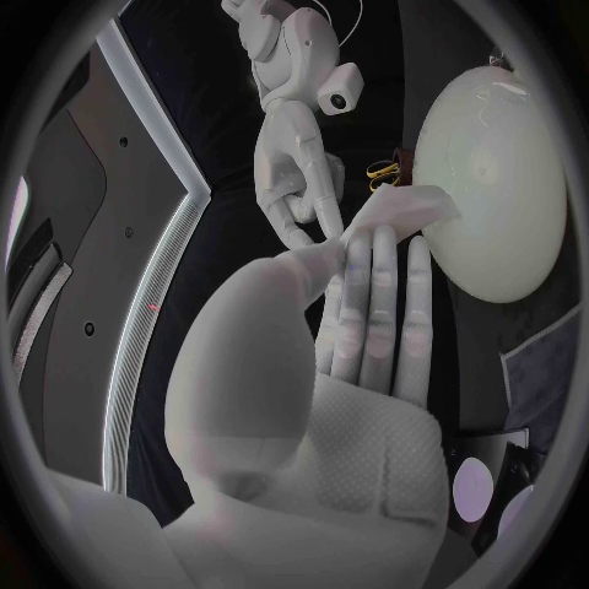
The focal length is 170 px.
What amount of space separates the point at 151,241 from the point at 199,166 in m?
0.66

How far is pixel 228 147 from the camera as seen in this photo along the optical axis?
0.97 metres

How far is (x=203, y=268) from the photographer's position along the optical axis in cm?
101.4

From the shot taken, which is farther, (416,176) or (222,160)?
(222,160)

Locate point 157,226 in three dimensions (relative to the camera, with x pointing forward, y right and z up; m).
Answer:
(1.018, -1.116, 0.445)

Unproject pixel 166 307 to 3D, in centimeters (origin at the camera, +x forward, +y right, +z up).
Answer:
(109.4, -104.5, -7.8)

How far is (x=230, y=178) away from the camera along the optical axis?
1.19 m

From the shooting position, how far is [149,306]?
1.02 metres

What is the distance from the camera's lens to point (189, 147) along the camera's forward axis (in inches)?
40.99

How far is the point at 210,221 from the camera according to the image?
1178mm

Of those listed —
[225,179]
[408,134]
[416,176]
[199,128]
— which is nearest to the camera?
[416,176]

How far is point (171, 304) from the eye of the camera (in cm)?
106.7

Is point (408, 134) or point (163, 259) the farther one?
point (163, 259)

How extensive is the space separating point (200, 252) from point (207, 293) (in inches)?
13.91

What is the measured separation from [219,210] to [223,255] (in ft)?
1.47

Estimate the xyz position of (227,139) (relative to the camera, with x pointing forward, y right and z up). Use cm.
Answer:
(91.8, -48.5, 88.3)

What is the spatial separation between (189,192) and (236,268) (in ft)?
2.94

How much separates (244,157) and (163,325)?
3.877 feet

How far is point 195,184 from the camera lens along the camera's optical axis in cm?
118.5

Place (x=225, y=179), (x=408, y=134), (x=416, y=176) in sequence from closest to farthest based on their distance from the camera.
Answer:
(x=416, y=176) → (x=408, y=134) → (x=225, y=179)

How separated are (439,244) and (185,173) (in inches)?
65.30

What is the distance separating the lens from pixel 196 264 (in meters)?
1.06
